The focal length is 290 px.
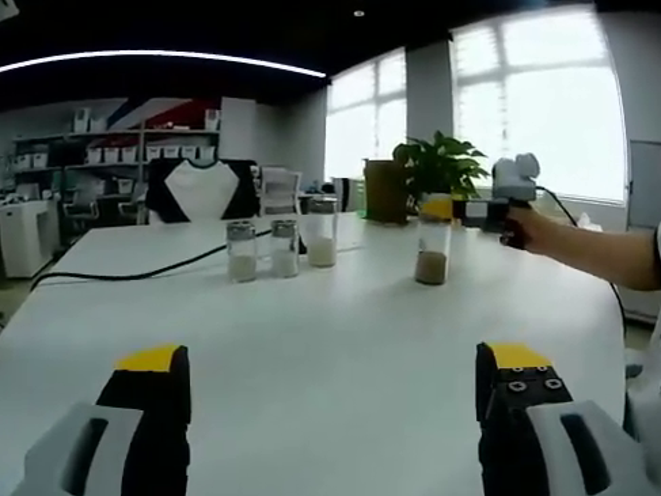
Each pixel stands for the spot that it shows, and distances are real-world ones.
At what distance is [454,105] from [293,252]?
2.77 meters

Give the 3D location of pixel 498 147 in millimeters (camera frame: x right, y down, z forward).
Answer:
(1557, -894, 2184)

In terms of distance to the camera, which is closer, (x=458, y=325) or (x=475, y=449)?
(x=475, y=449)

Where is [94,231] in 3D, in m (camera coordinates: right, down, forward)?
(-0.816, -0.033, 0.737)

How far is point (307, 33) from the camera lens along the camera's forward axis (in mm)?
2965

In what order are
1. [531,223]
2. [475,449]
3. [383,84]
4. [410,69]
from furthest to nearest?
[383,84] > [410,69] > [531,223] > [475,449]

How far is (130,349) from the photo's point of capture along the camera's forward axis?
8.51 inches

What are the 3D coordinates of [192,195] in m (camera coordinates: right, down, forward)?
(-0.565, -0.205, 1.052)

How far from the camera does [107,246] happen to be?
568 millimetres

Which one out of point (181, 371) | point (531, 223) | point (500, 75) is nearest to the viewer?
point (181, 371)

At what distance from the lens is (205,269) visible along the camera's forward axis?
47.8cm

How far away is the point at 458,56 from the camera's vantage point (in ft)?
7.49

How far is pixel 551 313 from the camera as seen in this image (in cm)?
30.1

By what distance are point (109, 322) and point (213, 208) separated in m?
0.91

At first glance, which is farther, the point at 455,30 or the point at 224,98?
the point at 224,98

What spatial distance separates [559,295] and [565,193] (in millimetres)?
2163

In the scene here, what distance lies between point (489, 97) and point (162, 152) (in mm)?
4832

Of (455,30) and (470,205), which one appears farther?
(455,30)

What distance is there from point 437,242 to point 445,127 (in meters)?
2.68

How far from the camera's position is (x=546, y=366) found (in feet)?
0.24

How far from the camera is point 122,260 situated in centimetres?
48.0

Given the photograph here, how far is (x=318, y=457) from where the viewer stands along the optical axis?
13.9cm

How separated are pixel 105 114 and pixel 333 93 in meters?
4.20
